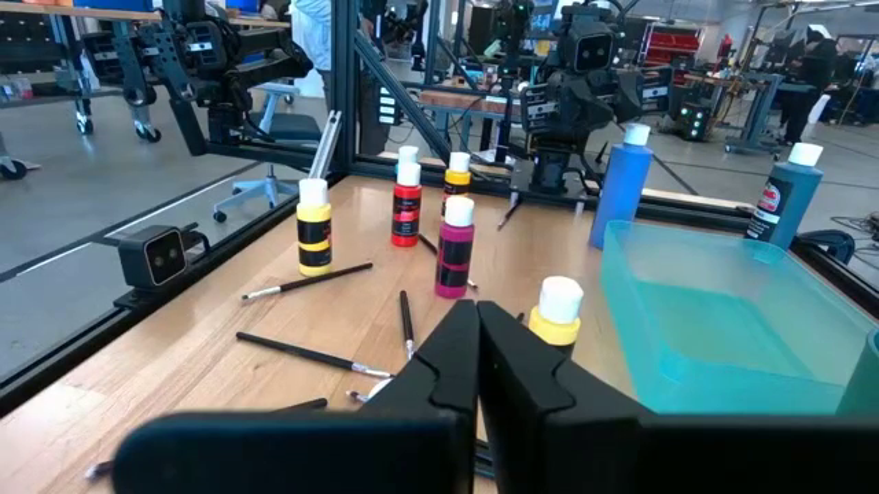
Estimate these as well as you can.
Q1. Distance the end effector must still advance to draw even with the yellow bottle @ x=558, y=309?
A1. 6.4 in

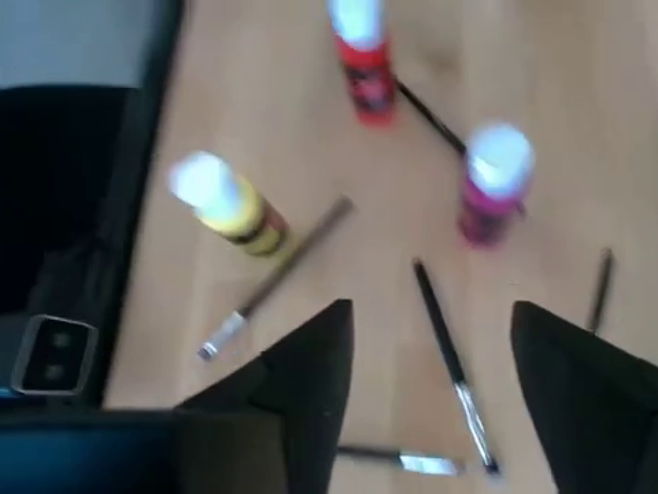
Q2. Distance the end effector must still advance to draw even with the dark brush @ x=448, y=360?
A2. 5.2 in

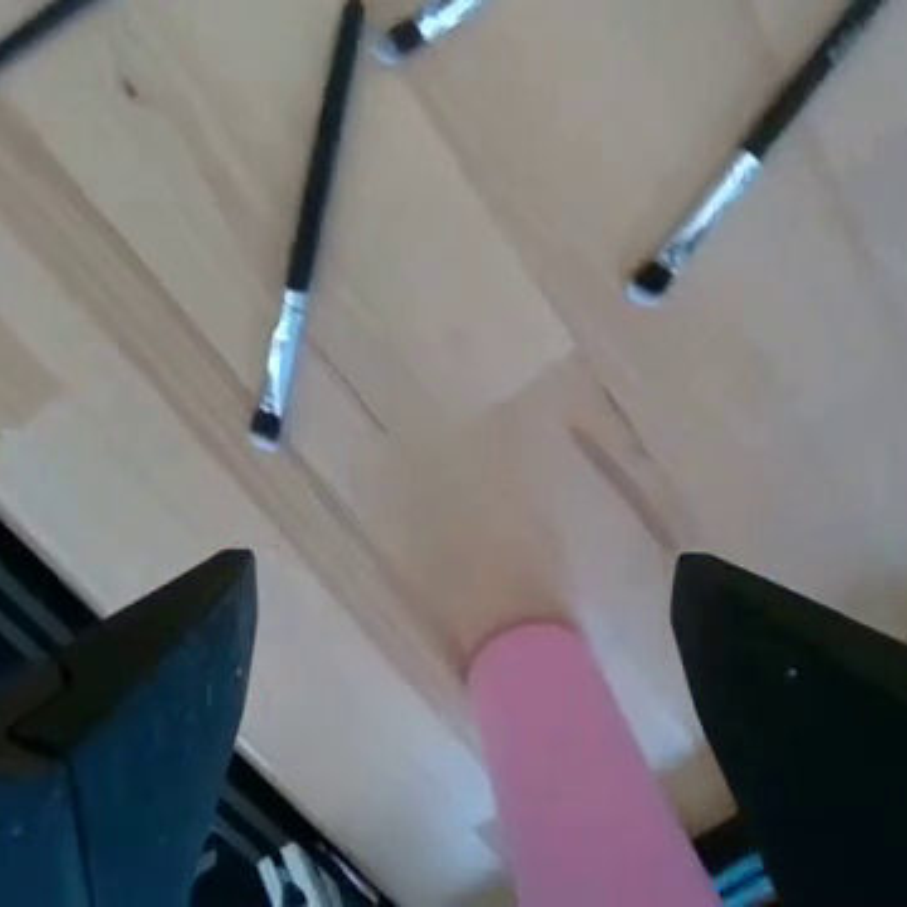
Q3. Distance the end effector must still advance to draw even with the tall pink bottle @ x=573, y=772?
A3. 3.5 in

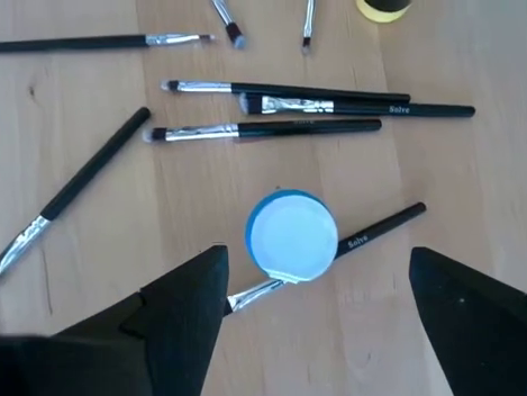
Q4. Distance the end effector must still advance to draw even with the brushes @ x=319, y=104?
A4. 4.7 in

